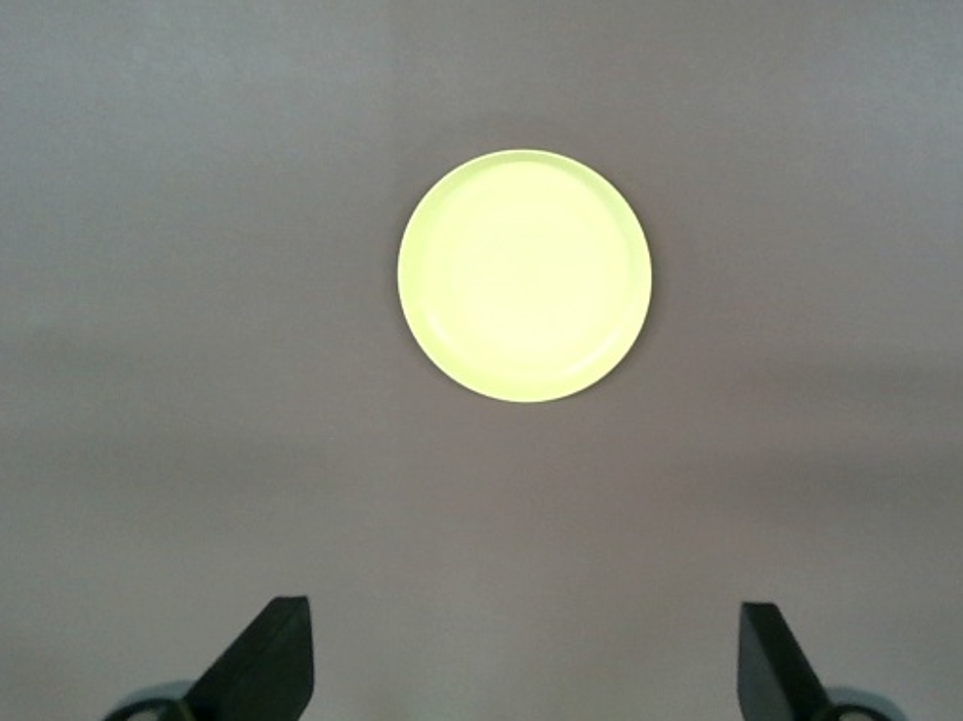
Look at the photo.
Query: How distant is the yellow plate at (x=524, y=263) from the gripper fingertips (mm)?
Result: approximately 402 mm
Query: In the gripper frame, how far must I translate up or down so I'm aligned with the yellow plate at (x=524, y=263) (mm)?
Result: up 84 mm
